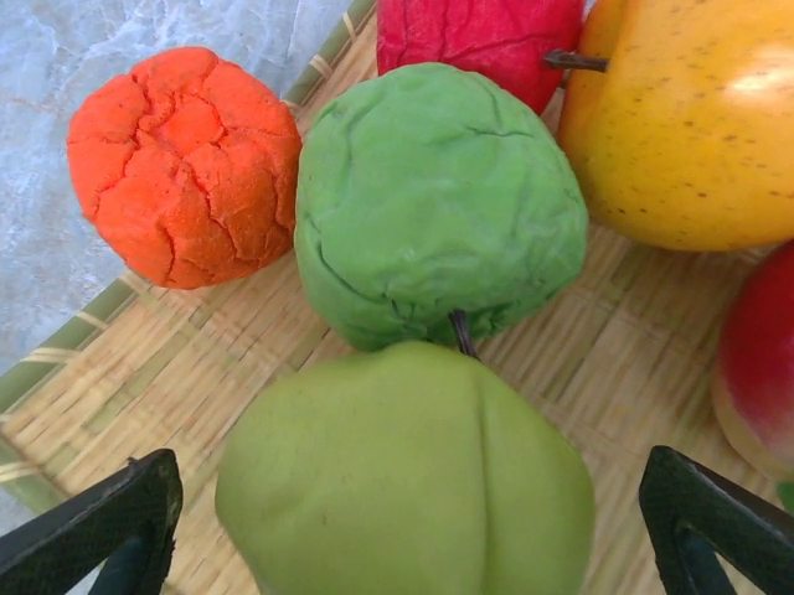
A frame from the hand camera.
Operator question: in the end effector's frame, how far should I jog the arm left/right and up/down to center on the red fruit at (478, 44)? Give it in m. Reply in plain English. The sideways and vertical offset from the gripper's axis to the red fruit at (478, 44) is 0.016m right and 0.077m up.
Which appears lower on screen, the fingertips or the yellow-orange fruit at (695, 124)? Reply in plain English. In the image, the fingertips appear lower than the yellow-orange fruit at (695, 124).
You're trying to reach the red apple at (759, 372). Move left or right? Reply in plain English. Compared with the jaws, the red apple at (759, 372) is off to the right.
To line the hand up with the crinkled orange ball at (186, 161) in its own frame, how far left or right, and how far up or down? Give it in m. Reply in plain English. To line the gripper up with the crinkled orange ball at (186, 161) in its own frame, it should move 0.053m left and 0.052m up.
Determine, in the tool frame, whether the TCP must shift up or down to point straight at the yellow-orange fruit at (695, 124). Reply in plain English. To aim directly at the yellow-orange fruit at (695, 124), the end effector must shift, in its own frame, up.
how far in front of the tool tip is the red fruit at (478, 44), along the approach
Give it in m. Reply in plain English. The red fruit at (478, 44) lies ahead of the gripper tips, along the gripper axis, by 0.061m.
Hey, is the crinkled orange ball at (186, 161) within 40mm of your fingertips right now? Nope.
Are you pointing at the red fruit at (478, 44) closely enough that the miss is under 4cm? Nope.
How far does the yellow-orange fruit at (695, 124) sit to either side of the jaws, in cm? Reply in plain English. The left-right offset of the yellow-orange fruit at (695, 124) with respect to the end effector is 5.4cm right.
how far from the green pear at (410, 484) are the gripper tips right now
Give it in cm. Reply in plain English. The green pear at (410, 484) sits 2.4cm from the gripper's fingertips.
